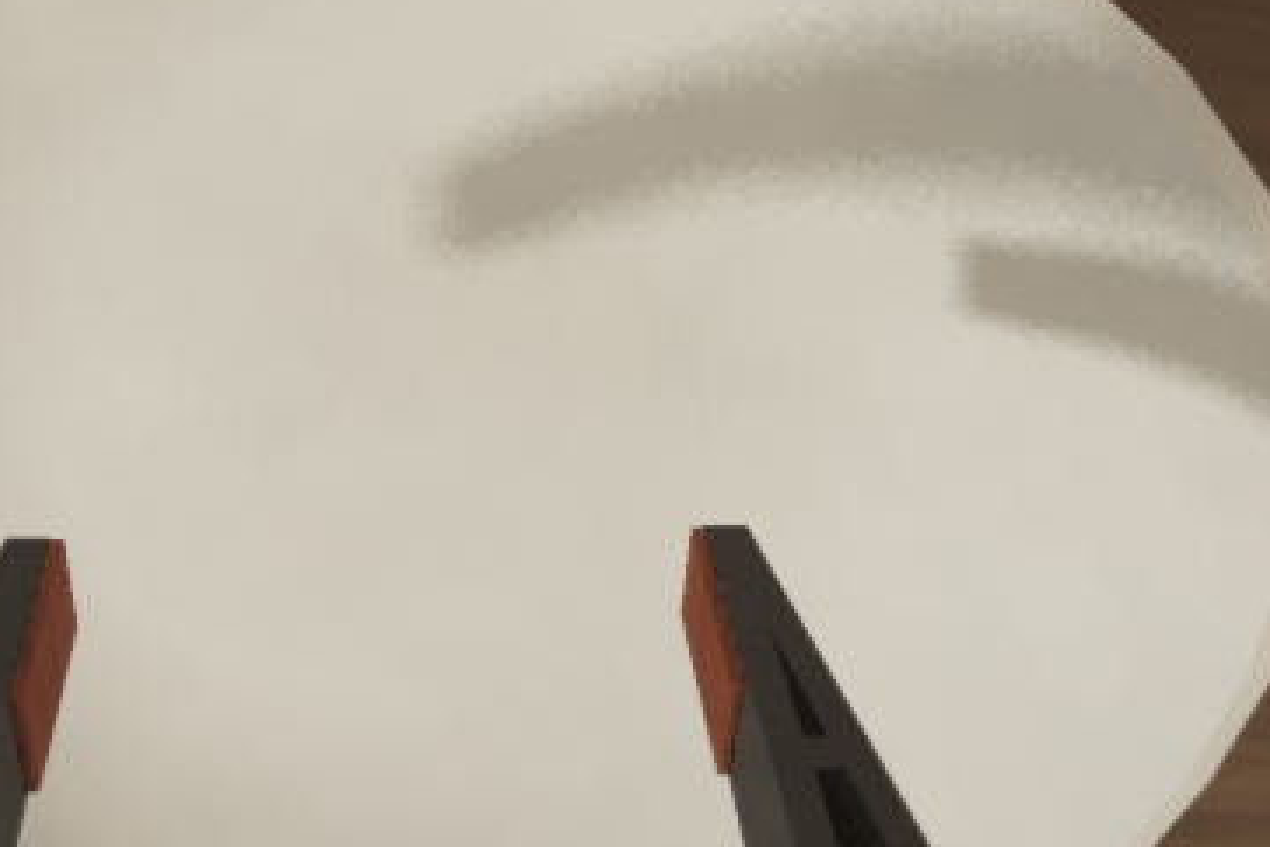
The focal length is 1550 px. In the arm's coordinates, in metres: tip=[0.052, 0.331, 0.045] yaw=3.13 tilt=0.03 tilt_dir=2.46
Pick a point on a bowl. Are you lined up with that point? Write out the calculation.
Bowl: at (376, 432)
Where the gripper would land: (371, 319)
Offset right in the image ≈ 0.000 m
Offset up in the image ≈ -0.016 m
Image right, in the arm's axes = (cos(yaw), sin(yaw)) = (cos(3.13), sin(3.13)) = (-1.000, 0.012)
Image up, in the arm's axes = (-sin(yaw), cos(yaw)) = (-0.012, -1.000)
Move = offset right × image right + offset up × image up = 0.000 × (-1.000, 0.012) + (-0.016) × (-0.012, -1.000) = (0.000, 0.016) m
New position = tip + move = (0.052, 0.331) + (0.000, 0.016) = (0.052, 0.347) m
Distance to move = √(0.000² + 0.016²) = 0.016 m
Lined up (within 0.02 m)? 0.016 < 0.02, so yes
